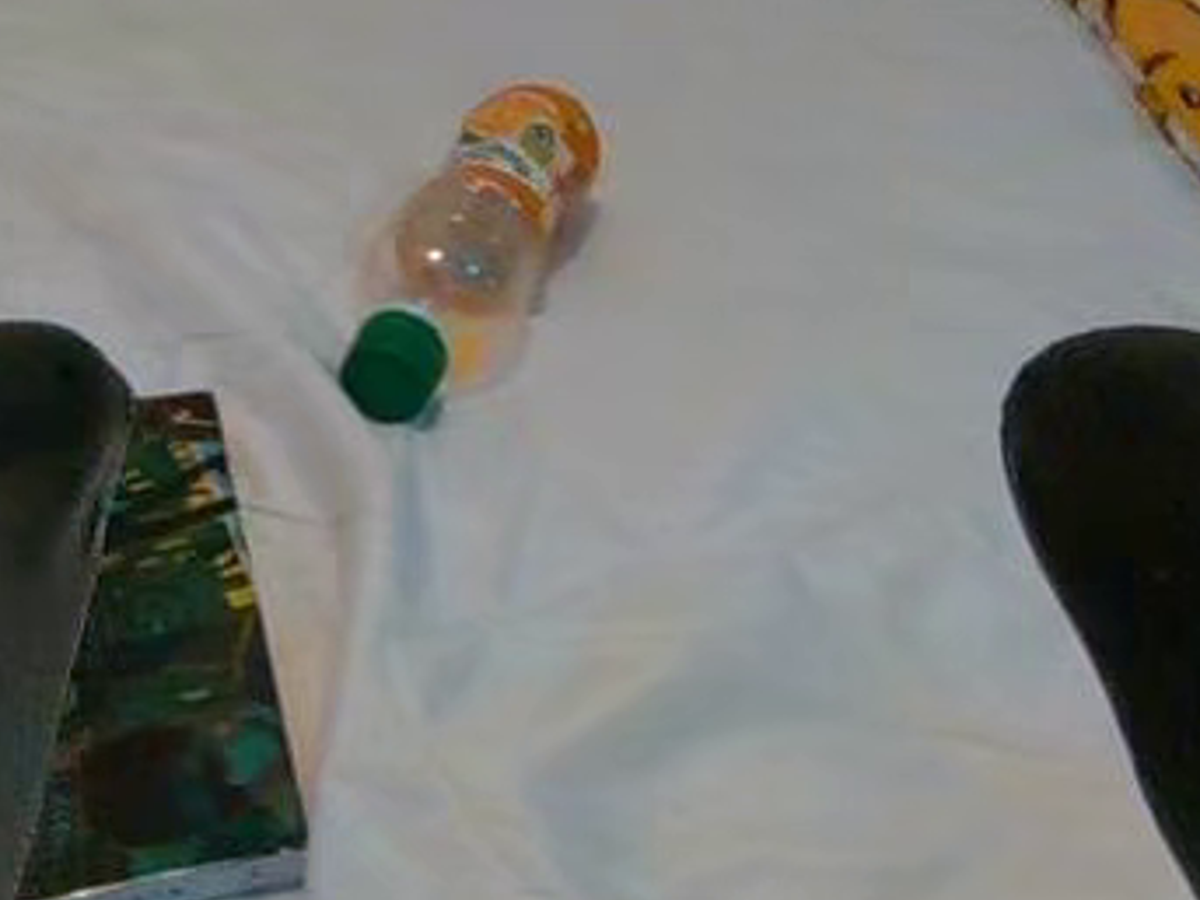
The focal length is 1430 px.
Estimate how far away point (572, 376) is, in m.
0.462
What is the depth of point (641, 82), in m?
0.700
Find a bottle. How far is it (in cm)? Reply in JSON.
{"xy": [456, 267], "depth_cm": 49.0}
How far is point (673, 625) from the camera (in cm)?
36.0
